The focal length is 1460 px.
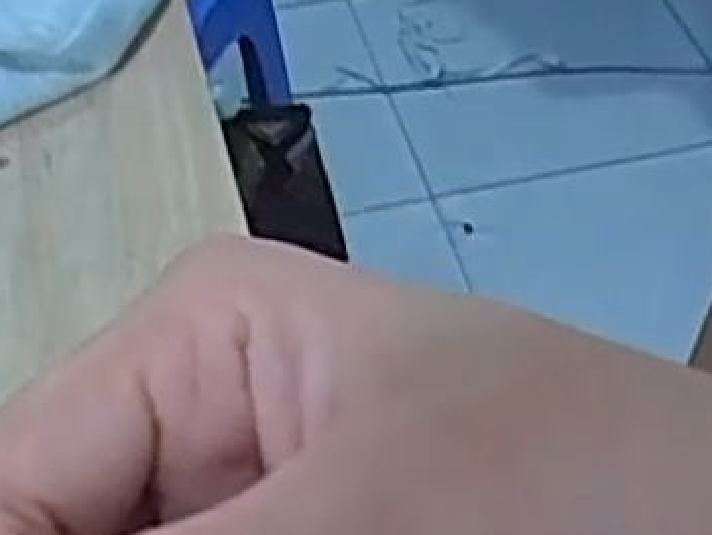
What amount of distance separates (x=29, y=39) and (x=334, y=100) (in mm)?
1127

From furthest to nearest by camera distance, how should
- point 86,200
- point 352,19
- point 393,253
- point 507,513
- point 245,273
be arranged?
point 352,19, point 393,253, point 86,200, point 245,273, point 507,513

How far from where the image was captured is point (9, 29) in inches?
22.31

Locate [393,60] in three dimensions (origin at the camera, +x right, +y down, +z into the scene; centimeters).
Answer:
(4.6, -25.0, 174.5)

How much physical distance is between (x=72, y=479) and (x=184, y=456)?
1.6 centimetres

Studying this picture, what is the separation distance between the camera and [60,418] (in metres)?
0.17

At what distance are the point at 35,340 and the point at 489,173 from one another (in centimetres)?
115.3

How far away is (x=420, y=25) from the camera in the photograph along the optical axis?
1767mm

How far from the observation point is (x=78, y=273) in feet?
1.77

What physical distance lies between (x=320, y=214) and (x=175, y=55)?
27.3cm

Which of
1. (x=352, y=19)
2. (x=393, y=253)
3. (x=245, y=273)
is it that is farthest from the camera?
(x=352, y=19)

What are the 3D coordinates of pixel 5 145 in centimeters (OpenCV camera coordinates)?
(-14.1, -4.9, 57.7)

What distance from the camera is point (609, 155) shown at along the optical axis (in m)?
1.66

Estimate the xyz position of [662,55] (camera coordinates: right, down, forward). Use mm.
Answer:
(362, -252, 1739)

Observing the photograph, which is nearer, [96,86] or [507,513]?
[507,513]

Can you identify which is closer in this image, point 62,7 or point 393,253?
point 62,7

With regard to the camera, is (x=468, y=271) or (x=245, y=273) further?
(x=468, y=271)

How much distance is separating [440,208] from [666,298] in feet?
1.08

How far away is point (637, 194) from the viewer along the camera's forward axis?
66.12 inches

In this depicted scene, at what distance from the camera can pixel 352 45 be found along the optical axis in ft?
5.66

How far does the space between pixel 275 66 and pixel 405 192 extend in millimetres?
341

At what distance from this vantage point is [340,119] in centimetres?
166.0

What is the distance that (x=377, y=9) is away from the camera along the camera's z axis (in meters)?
1.77
